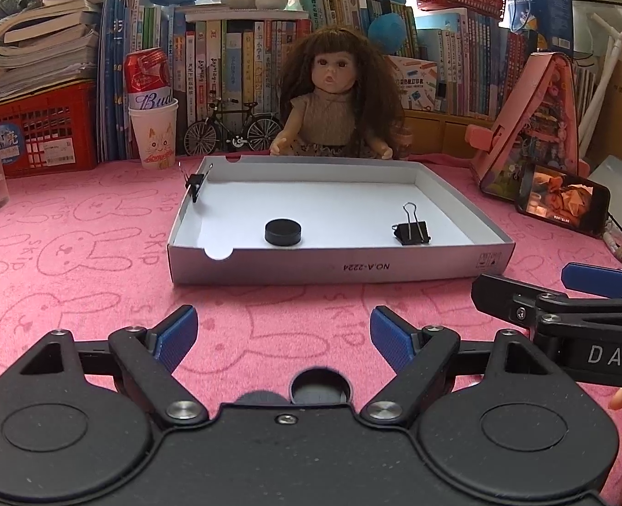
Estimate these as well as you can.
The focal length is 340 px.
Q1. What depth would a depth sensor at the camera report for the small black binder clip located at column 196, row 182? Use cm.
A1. Approximately 34.0 centimetres.

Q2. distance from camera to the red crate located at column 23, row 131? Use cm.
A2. Approximately 40.5 centimetres.

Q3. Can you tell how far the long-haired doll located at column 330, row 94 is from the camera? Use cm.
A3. Approximately 46.9 centimetres.

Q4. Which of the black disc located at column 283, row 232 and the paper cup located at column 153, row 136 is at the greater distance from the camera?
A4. The paper cup.

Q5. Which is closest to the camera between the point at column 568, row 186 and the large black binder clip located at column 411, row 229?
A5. The large black binder clip located at column 411, row 229.

